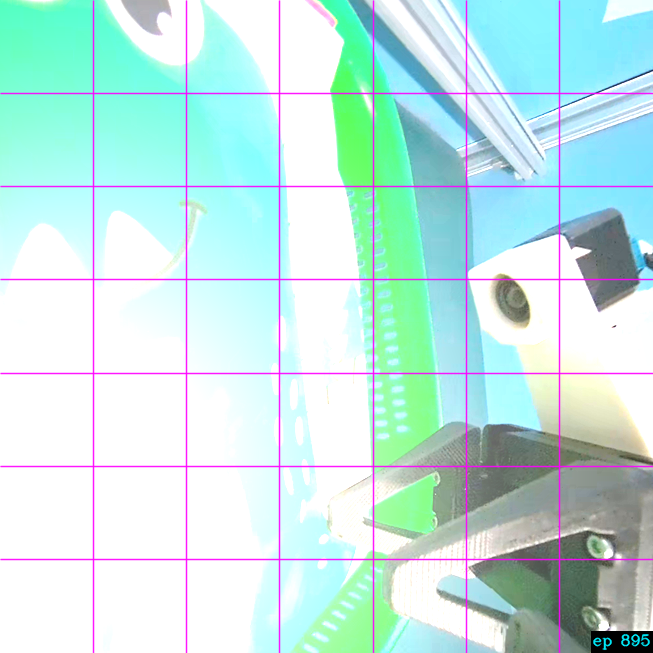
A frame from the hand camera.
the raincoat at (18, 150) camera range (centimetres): 8.5
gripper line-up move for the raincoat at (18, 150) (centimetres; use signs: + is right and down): [-5.5, -8.2]
